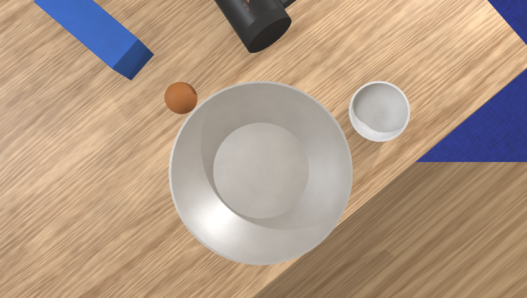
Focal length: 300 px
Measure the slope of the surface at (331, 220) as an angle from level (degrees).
about 60 degrees

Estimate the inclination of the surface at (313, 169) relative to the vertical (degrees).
about 39 degrees

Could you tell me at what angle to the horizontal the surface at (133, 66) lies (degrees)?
about 90 degrees

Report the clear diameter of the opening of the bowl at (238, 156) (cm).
about 21.3 centimetres

